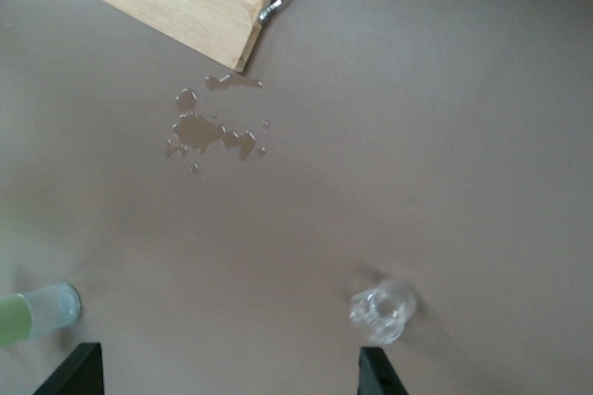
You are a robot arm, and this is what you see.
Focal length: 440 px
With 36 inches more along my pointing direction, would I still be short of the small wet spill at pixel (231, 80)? no
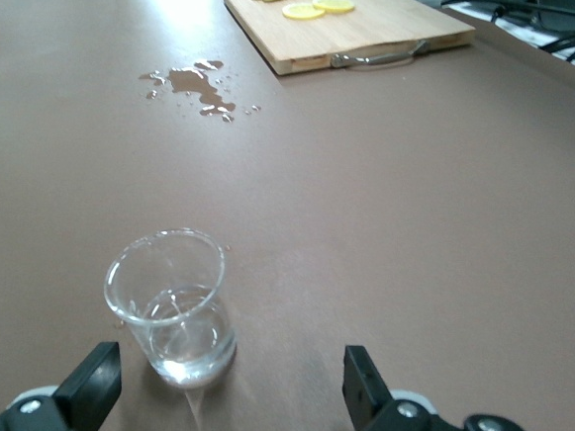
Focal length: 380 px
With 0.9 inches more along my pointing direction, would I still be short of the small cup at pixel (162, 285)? yes
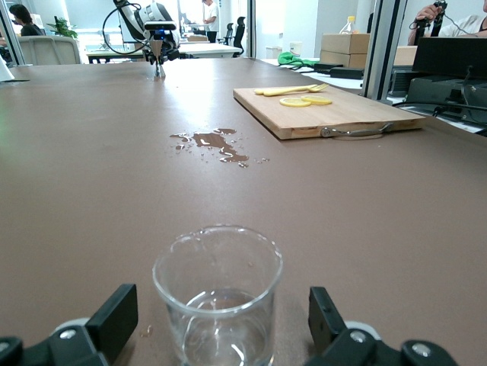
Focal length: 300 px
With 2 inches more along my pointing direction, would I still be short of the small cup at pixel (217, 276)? no
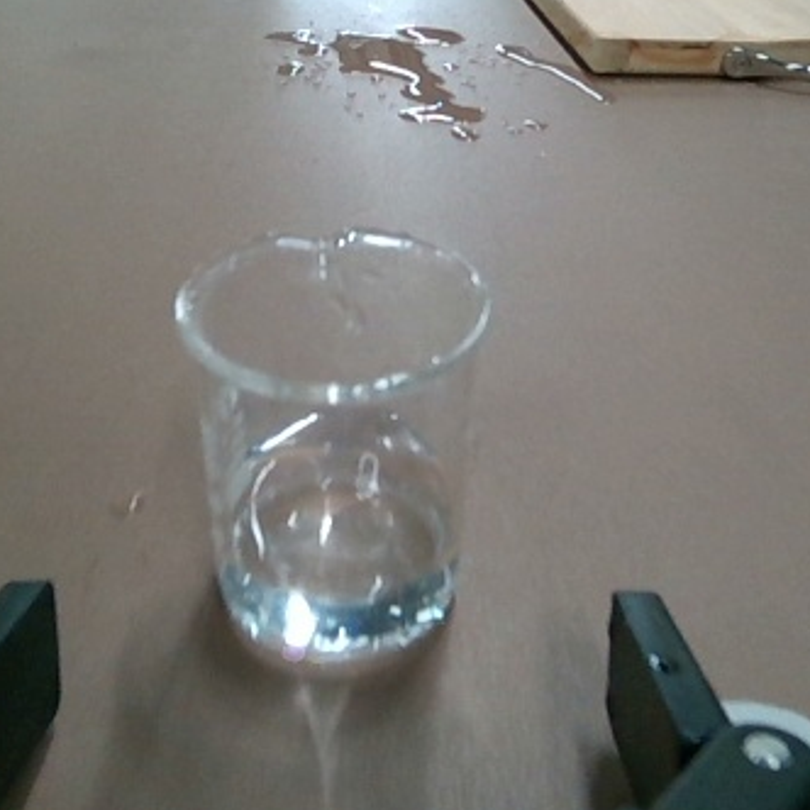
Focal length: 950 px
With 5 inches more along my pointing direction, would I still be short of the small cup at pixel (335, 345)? no
